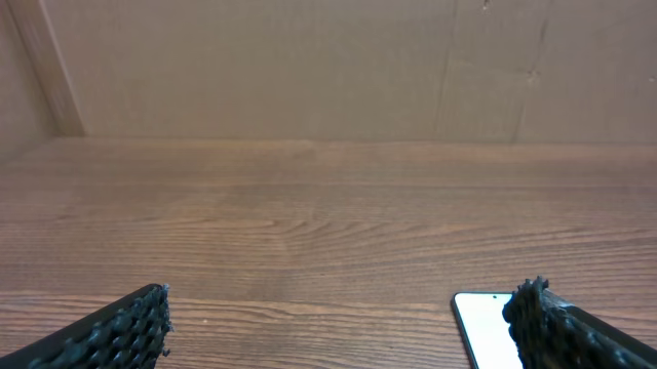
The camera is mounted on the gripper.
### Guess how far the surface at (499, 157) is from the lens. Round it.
56 centimetres

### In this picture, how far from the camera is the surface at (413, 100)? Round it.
59 centimetres

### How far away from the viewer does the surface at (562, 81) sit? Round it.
56 centimetres

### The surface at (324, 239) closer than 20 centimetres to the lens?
no

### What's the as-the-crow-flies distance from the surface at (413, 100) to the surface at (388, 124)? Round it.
6 centimetres

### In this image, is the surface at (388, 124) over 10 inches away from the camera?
yes

